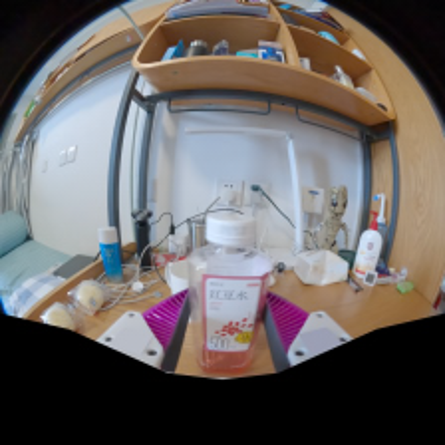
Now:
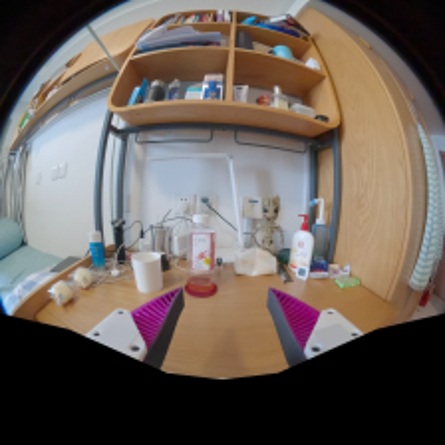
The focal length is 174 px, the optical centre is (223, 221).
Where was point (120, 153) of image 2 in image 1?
[144, 128]
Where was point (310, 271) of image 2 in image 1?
[377, 276]
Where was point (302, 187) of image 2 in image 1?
[357, 180]
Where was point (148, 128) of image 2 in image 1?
[184, 93]
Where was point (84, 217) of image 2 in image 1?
[96, 208]
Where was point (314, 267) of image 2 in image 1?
[378, 271]
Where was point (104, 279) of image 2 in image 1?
[121, 297]
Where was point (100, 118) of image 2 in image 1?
[118, 92]
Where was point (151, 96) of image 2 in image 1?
[194, 54]
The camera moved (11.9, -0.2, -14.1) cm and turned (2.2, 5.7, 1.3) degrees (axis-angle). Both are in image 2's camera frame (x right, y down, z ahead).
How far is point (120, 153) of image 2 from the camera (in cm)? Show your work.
In image 1: (144, 128)
Lens distortion: too large to triangulate
Depth ≈ 59.9 cm
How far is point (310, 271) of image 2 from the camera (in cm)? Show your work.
In image 1: (377, 276)
Lens distortion: too large to triangulate
Depth ≈ 49.3 cm
